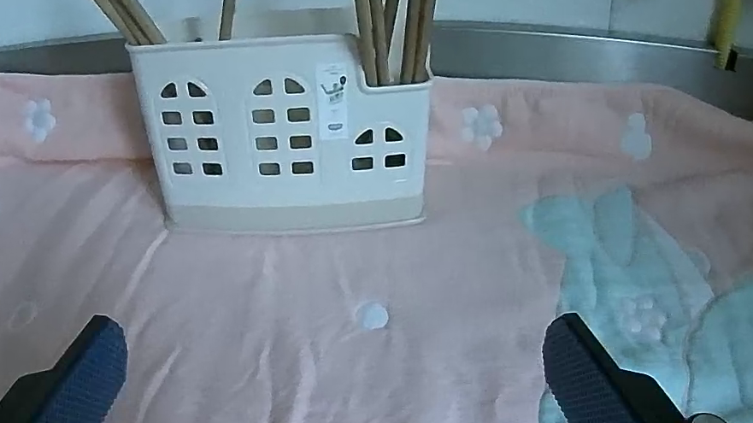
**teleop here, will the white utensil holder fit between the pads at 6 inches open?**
no

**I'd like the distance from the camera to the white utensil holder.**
about 13.2 inches

